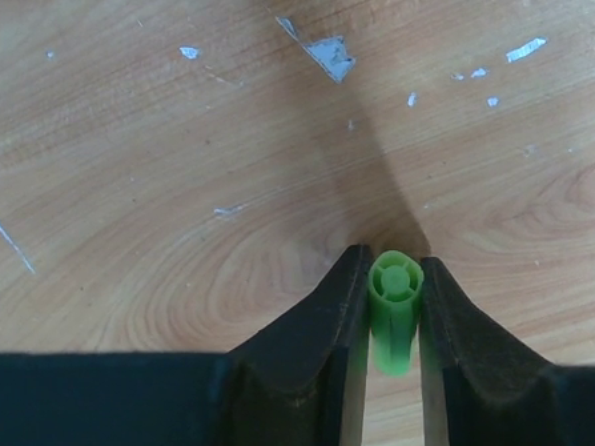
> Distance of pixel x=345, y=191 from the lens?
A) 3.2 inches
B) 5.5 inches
B
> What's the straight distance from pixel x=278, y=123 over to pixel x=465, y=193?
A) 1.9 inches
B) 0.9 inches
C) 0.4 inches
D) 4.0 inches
A
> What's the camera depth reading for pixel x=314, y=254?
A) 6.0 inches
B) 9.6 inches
A
